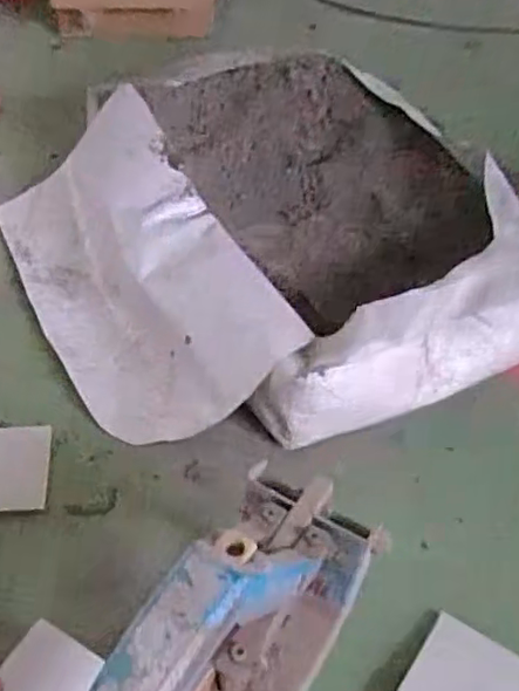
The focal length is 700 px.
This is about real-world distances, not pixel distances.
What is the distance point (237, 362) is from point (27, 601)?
30.5cm

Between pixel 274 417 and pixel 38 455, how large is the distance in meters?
0.238

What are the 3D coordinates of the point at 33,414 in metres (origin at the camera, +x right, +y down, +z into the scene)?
(-0.241, 0.074, 0.726)

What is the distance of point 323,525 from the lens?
483 millimetres

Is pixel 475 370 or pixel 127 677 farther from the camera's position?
pixel 475 370

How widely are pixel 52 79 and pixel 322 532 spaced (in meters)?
1.251

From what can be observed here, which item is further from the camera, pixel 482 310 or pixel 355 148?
pixel 355 148

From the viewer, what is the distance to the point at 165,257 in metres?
0.830

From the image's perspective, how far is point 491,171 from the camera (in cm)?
92.3

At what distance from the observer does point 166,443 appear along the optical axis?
0.701 meters

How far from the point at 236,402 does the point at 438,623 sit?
266mm

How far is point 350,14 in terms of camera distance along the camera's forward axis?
5.239 ft

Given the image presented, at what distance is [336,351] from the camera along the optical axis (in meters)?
0.684

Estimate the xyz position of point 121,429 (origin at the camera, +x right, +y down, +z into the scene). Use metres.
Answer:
(-0.144, 0.088, 0.717)

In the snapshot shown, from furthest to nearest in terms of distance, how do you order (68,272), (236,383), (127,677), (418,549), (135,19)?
1. (135,19)
2. (68,272)
3. (236,383)
4. (418,549)
5. (127,677)

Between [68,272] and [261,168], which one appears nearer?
[68,272]

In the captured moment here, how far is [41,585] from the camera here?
23.24 inches

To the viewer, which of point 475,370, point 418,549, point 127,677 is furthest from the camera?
point 475,370

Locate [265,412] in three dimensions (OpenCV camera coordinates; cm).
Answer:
(0.4, 6.7, 68.8)

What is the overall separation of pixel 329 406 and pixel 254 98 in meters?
0.578

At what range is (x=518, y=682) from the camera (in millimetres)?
551

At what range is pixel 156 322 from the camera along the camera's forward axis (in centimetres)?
79.5

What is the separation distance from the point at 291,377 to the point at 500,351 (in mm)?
270
